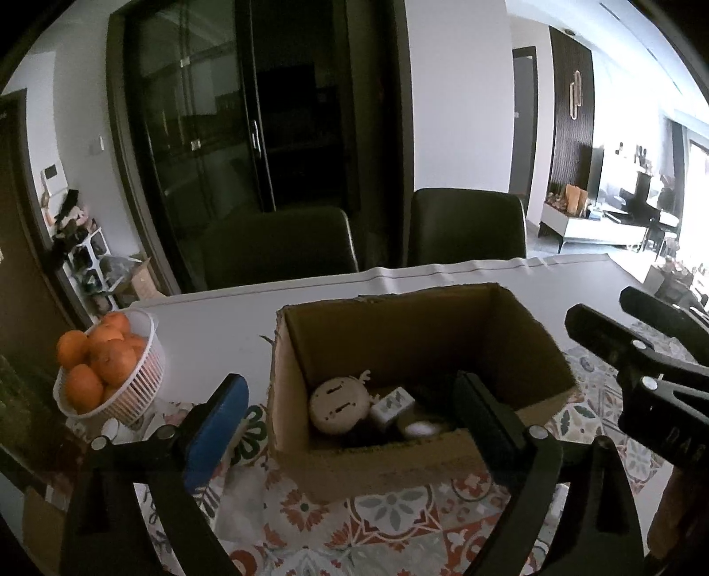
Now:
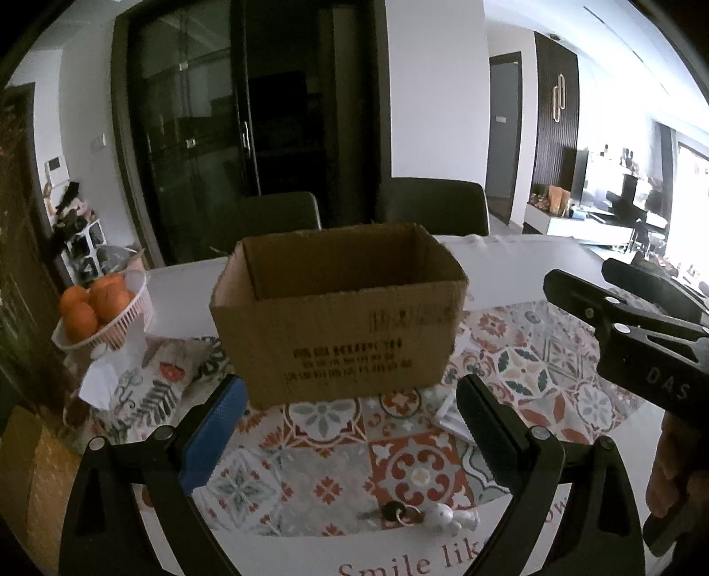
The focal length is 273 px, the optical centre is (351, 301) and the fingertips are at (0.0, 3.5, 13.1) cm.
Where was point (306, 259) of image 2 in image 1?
[370, 329]
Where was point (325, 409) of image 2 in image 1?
[394, 499]
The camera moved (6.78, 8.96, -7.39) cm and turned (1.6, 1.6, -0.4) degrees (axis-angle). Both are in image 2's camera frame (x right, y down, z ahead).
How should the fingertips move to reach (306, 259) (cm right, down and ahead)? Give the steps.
Match in image 1: (370, 329)
Lens distortion: small
Without the rotation = (370, 329) rotated by (-1.6, -1.6, 0.4) degrees = (362, 337)
Disparity in y = 337 - 259 = 78 px
Pixels from centre = 337 - 301 = 36 px
Depth = (focal length * move down - pixels from centre * move ahead) / disparity = (273 * 8.96 - 36 * (-7.39)) / 78 = (2446.08 - (-266.04)) / 78 = 2712.12 / 78 = 34.8 cm
Right of the camera ≈ -5.9 cm
Down from the camera ≈ -5.4 cm
From the fingertips = (right, down, depth) - fingertips = (-5.9, -5.4, 34.8) - (0.0, 3.5, 13.1) = (-5.9, -8.9, 21.7) cm
Between the fingers? no
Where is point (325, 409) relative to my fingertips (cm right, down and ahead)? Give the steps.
Match in image 1: (394, 499)
Lens distortion: too large to triangulate
Depth by eye ≈ 29.6 cm
Right of the camera ≈ -3.1 cm
Down from the camera ≈ 12.4 cm
From the fingertips = (right, down, depth) - fingertips = (-3.1, 12.4, 29.6) - (0.0, 3.5, 13.1) = (-3.1, 8.9, 16.5) cm
Between the fingers? no
